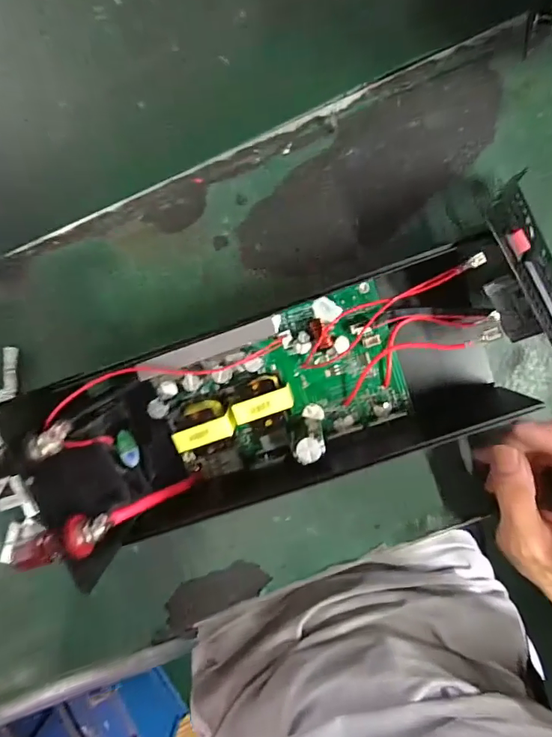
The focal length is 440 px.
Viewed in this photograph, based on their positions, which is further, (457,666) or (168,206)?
(457,666)

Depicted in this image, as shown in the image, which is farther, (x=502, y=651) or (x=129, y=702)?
(x=129, y=702)

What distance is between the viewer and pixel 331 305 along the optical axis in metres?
0.275

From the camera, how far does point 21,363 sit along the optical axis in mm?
303

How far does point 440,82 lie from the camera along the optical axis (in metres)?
0.264

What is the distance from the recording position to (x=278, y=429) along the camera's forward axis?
0.900 ft

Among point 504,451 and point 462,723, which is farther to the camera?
point 462,723

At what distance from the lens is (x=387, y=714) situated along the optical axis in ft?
1.030

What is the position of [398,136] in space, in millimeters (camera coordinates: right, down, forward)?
(75, -140, 270)

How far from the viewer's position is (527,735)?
11.99 inches

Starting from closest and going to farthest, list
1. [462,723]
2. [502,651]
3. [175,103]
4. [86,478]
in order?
[86,478] < [462,723] < [502,651] < [175,103]

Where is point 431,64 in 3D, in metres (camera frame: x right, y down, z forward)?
(0.092, -0.180, 0.264)

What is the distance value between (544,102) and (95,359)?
0.322 metres

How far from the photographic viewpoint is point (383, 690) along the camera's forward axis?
33.3cm

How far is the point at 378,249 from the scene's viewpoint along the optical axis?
0.918 ft

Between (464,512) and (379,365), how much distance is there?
0.393 ft

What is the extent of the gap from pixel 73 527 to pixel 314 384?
0.154 m

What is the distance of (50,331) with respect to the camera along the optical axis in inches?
11.79

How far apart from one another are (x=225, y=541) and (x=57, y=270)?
0.214m

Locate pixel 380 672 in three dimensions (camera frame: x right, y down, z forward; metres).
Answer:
(0.082, 0.239, 0.341)

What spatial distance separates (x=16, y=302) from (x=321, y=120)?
0.226 meters

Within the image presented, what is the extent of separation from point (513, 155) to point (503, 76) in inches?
1.73

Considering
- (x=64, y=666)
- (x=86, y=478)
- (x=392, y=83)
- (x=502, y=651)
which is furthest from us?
(x=502, y=651)
